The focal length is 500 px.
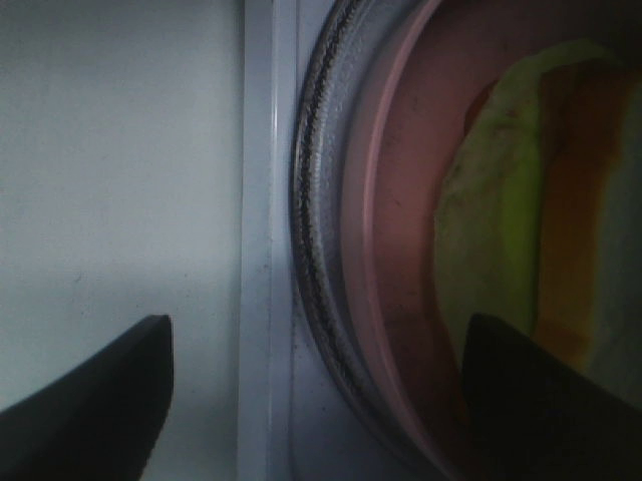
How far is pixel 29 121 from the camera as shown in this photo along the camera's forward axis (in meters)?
0.17

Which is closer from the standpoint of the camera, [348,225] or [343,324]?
[348,225]

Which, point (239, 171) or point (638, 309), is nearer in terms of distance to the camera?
point (638, 309)

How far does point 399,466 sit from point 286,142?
0.13 m

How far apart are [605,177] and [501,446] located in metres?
0.10

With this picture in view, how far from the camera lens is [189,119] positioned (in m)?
0.20

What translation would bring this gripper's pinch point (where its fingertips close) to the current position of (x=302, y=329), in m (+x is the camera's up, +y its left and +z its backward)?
(-0.005, 0.007, -0.050)

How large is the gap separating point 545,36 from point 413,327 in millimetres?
116

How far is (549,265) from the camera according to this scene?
17.3 centimetres

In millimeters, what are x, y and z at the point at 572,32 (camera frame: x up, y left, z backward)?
(70, -93, -187)

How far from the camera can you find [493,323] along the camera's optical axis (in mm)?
112

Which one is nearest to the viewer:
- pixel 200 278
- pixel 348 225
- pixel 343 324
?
pixel 348 225

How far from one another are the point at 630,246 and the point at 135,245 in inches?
6.77

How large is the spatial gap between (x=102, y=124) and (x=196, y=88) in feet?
0.13

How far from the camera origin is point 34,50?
0.572ft

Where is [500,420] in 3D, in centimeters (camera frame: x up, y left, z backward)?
(-4.0, -3.6, -10.3)

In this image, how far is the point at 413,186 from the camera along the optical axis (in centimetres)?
17.1

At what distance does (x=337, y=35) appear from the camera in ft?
0.53

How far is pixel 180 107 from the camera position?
0.20m

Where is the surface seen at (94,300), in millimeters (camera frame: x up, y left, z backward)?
(-29, 83, -186)

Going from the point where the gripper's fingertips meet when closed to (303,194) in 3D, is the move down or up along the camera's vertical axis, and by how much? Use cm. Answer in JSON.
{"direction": "up", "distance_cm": 4.0}

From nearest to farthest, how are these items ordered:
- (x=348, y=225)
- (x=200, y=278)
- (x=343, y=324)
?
(x=348, y=225) < (x=343, y=324) < (x=200, y=278)

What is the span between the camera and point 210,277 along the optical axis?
0.21m

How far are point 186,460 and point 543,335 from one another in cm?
14.5

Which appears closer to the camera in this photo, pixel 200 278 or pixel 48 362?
pixel 48 362

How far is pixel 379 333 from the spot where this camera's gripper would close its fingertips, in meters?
0.02

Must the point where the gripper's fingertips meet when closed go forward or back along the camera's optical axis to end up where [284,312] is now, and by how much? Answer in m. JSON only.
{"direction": "forward", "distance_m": 0.047}
